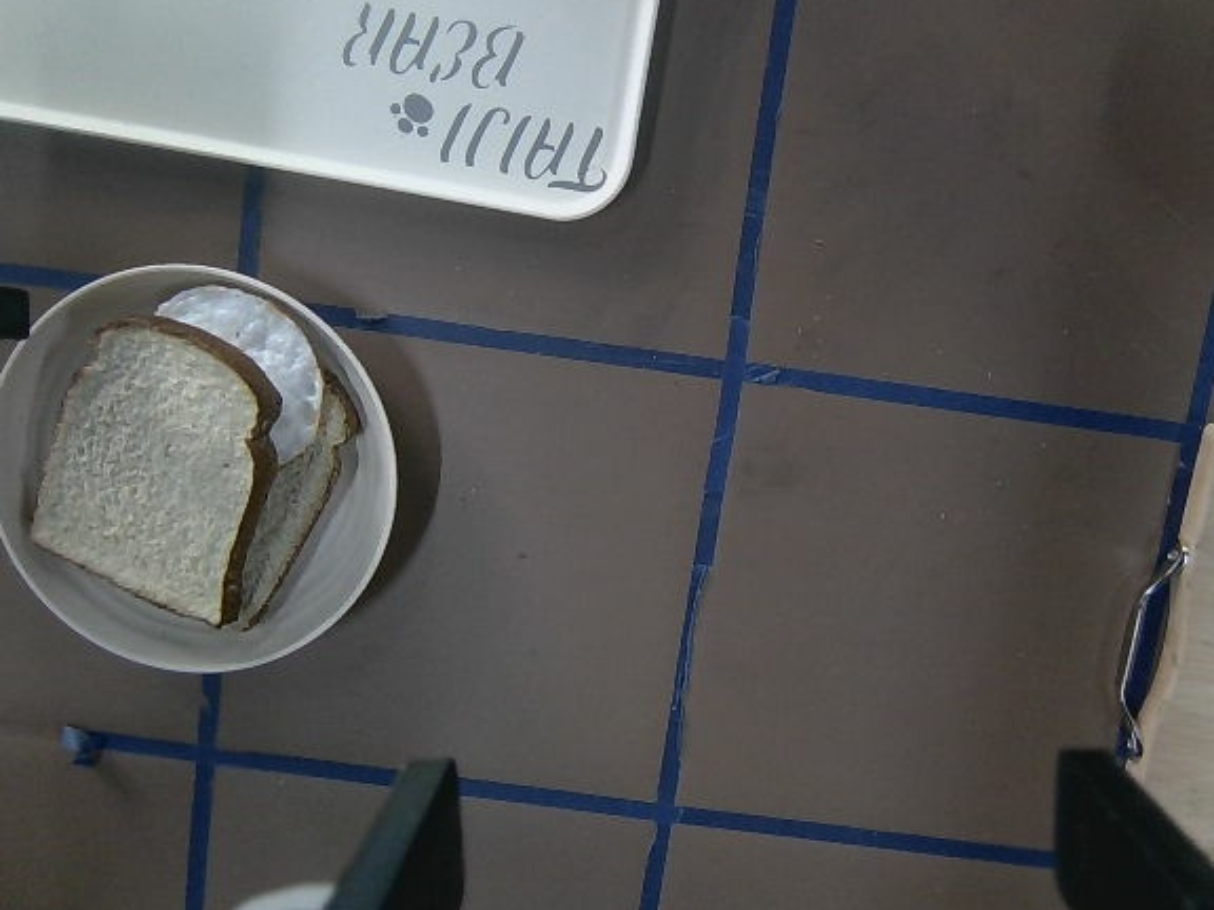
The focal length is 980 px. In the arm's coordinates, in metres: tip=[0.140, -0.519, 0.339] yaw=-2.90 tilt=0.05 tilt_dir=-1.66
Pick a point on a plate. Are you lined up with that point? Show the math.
Plate: at (329, 576)
Going straight down, the gripper lands at: (695, 492)
Offset right in the picture ≈ -0.184 m
Offset up in the picture ≈ -0.035 m
Picture right, in the arm's axes = (cos(yaw), sin(yaw)) = (cos(-2.90), sin(-2.90)) = (-0.971, -0.239)
Picture up, in the arm's axes = (-sin(yaw), cos(yaw)) = (0.239, -0.971)
Move = offset right · picture right + offset up · picture up = -0.184 · (-0.971, -0.239) + (-0.035) · (0.239, -0.971) = (0.170, 0.078) m
Target = tip + move = (0.140, -0.519) + (0.170, 0.078) = (0.310, -0.441) m
Distance to move = √(0.170² + 0.078²) = 0.187 m
Lined up (within 0.02 m)? 0.187 ≥ 0.02, so no
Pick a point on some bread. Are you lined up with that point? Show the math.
Bread: at (161, 460)
Going straight down, the gripper lands at: (695, 492)
Offset right in the picture ≈ -0.248 m
Offset up in the picture ≈ 0.028 m
Picture right, in the arm's axes = (cos(yaw), sin(yaw)) = (cos(-2.90), sin(-2.90)) = (-0.971, -0.239)
Picture up, in the arm's axes = (-sin(yaw), cos(yaw)) = (0.239, -0.971)
Move = offset right · picture right + offset up · picture up = -0.248 · (-0.971, -0.239) + 0.028 · (0.239, -0.971) = (0.247, 0.032) m
Target = tip + move = (0.140, -0.519) + (0.247, 0.032) = (0.387, -0.487) m
Distance to move = √(0.247² + 0.032²) = 0.249 m
Lined up (within 0.02 m)? 0.249 ≥ 0.02, so no
